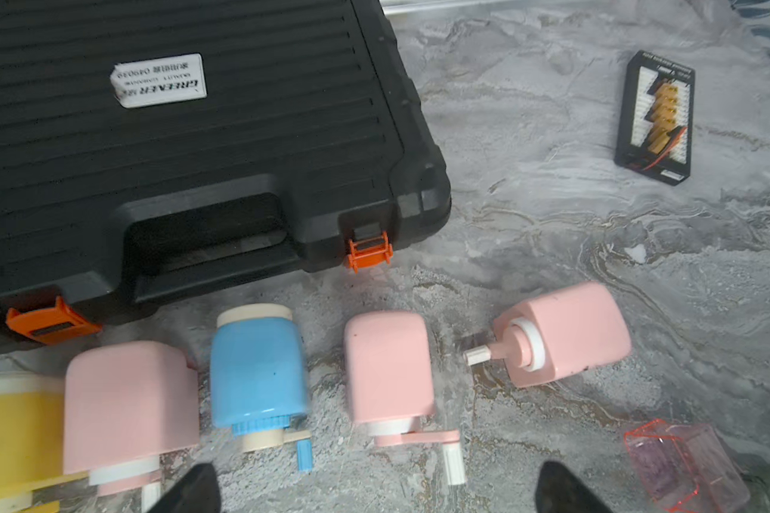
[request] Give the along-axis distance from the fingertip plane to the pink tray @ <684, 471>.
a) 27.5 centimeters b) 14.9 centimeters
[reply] b
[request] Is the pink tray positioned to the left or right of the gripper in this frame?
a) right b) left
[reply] a
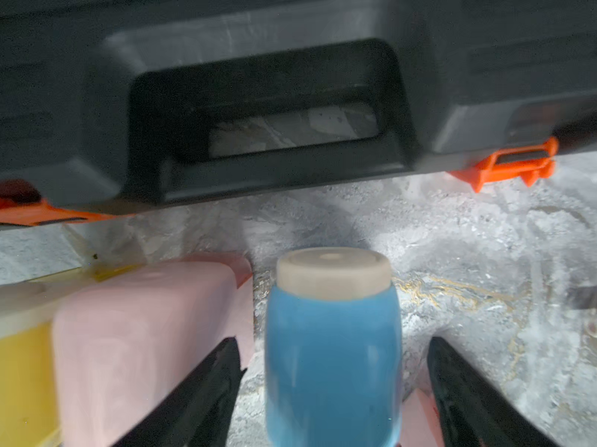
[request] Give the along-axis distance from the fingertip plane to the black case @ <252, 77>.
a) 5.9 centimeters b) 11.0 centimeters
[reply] a
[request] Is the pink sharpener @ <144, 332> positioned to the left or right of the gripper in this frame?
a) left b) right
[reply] a
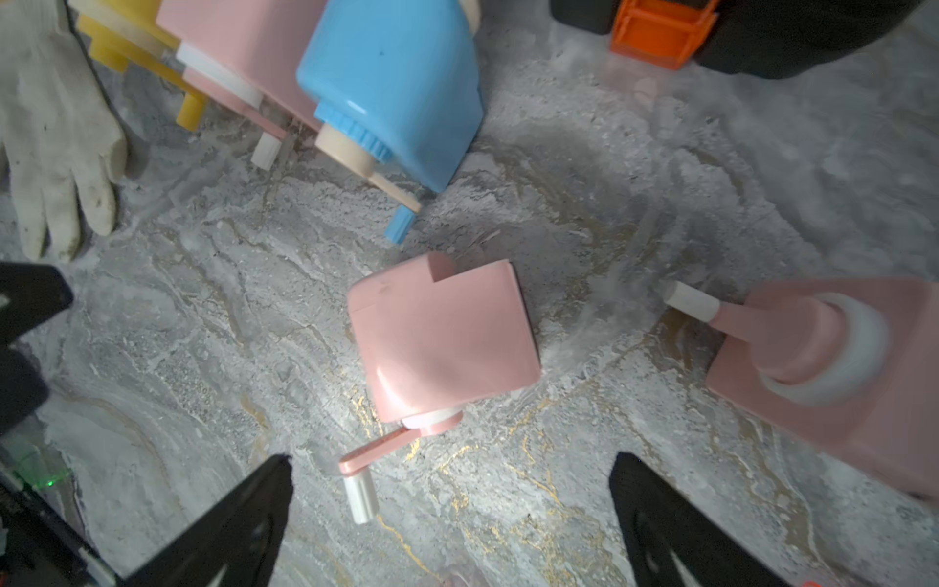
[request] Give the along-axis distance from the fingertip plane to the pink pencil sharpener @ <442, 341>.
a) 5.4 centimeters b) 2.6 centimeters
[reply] a
